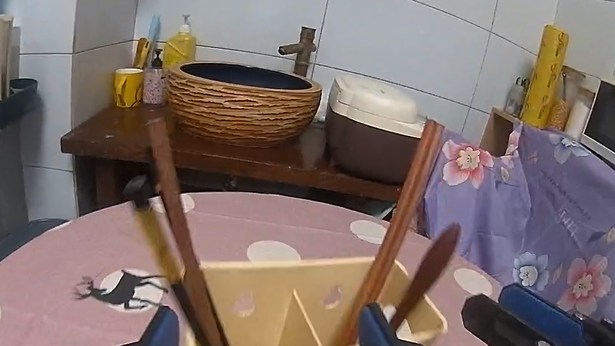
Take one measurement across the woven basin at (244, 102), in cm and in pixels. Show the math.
Real size: about 34.9 cm
Opposite edges: (166, 93), (314, 117)
Size in the image = sqrt((314 - 166)^2 + (117 - 93)^2) = 150 px
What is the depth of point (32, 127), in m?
0.773
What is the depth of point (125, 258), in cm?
42.8
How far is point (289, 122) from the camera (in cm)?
81.0
